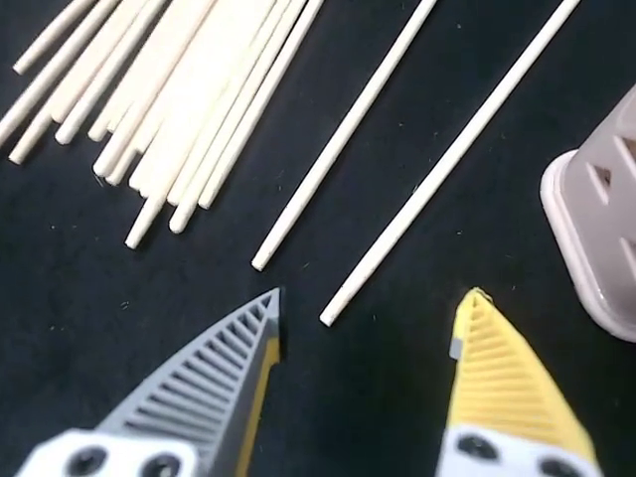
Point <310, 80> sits 0.192 m from the camera.
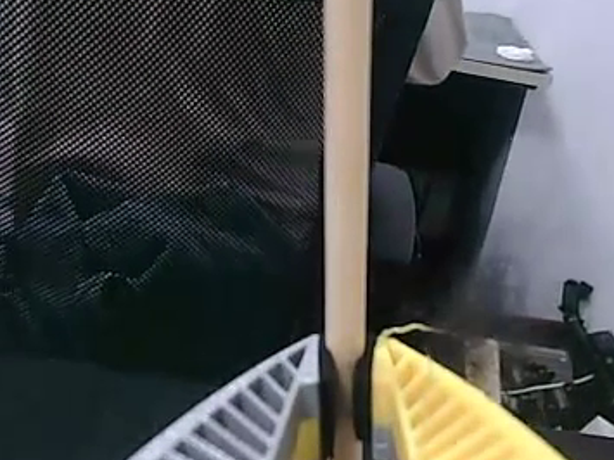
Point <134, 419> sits 0.380 m from the camera.
